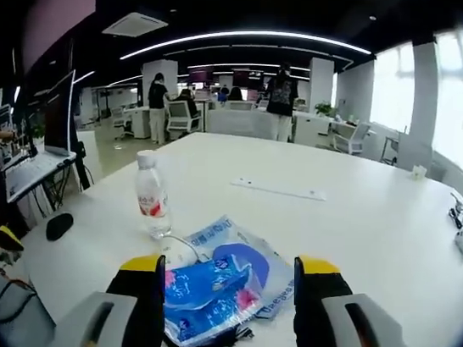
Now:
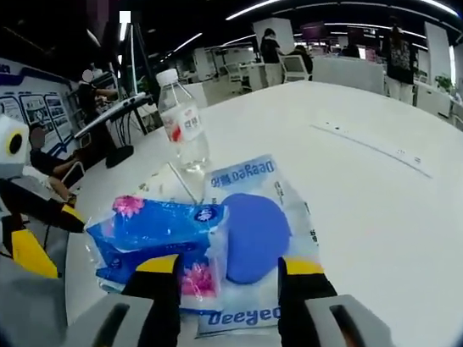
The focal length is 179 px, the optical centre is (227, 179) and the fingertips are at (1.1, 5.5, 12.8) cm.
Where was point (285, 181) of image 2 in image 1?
[243, 230]
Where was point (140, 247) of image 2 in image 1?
[212, 298]
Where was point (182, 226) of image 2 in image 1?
[223, 275]
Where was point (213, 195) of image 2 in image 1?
[201, 252]
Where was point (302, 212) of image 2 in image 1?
[263, 245]
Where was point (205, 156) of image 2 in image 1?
[171, 224]
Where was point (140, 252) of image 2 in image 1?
[209, 303]
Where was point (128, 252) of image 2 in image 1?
[200, 309]
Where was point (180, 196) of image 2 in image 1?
[192, 259]
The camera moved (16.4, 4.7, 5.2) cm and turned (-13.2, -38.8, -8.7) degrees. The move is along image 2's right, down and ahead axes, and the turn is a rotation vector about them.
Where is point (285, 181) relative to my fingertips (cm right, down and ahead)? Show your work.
Match in image 1: (243, 230)
Lens distortion: small
With the camera's turn undone = (243, 230) rotated by (13.2, 38.8, 8.7) degrees = (385, 210)
Disparity in x = 385 - 285 = 100 px
Pixels from centre = 385 - 227 = 158 px
Depth = (focal length · move right - pixels from centre · move ahead) / disparity = (179 · 16.4 - 158 · 5.2) / 100 = (2935.6 - 821.6) / 100 = 2114 / 100 = 21.1 cm
Right of the camera ≈ 7.1 cm
Down from the camera ≈ 0.2 cm
Offset = (right, down, depth) - fingertips = (7.1, 0.2, 21.1) - (1.1, 5.5, 12.8) = (6.0, -5.3, 8.3) cm
Is that point where the fingertips would close? no
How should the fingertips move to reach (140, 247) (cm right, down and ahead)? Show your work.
Match in image 1: (212, 298)
Lens distortion: large, but it has little effect on this depth
With the camera's turn undone = (212, 298) rotated by (13.2, 38.8, 8.7) degrees = (324, 263)
Disparity in x = 324 - 140 = 184 px
Pixels from centre = 324 - 227 = 97 px
Depth = (focal length · move right - pixels from centre · move ahead) / disparity = (179 · 16.4 - 97 · 5.2) / 184 = (2935.6 - 504.4) / 184 = 2431.2 / 184 = 13.2 cm
Right of the camera ≈ -7.4 cm
Down from the camera ≈ 5.8 cm
Offset = (right, down, depth) - fingertips = (-7.4, 5.8, 13.2) - (1.1, 5.5, 12.8) = (-8.5, 0.3, 0.4) cm
Is that point where the fingertips would close? no
